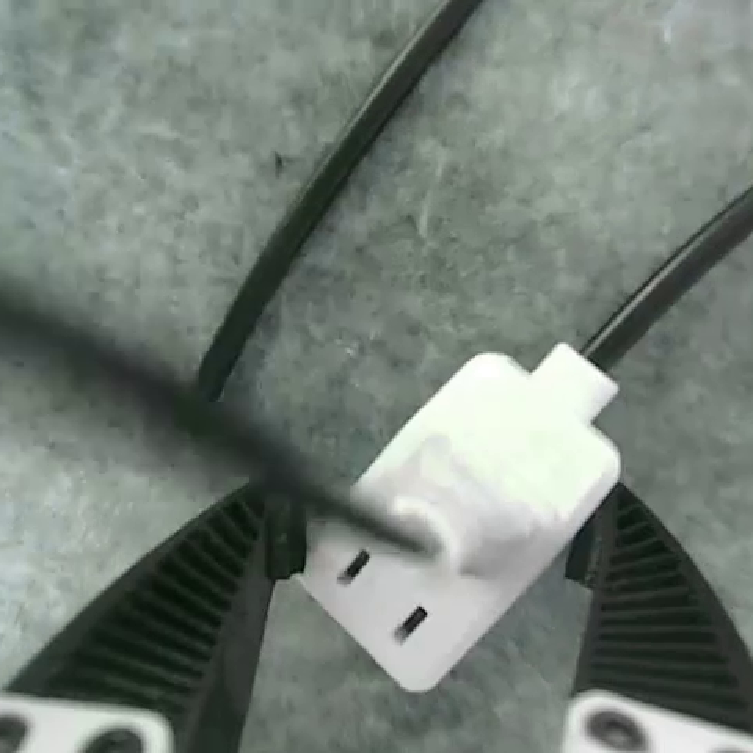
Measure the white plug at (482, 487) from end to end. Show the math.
True span ≈ 5.7 cm
Opposite edges: (348, 631), (595, 368)
Span in pixels = √((595 - 348)² + (631 - 368)²) = 361 px
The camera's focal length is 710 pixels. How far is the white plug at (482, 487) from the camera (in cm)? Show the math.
Distance from the camera = focal length × true span / span in pixels = 710 × 5.7 / 361 = 11.2 cm
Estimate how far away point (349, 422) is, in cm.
12.9
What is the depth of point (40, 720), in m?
0.07
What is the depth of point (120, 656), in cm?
8.4
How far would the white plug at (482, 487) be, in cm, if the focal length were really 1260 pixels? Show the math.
Distance from the camera = focal length × true span / span in pixels = 1260 × 5.7 / 361 = 19.9 cm
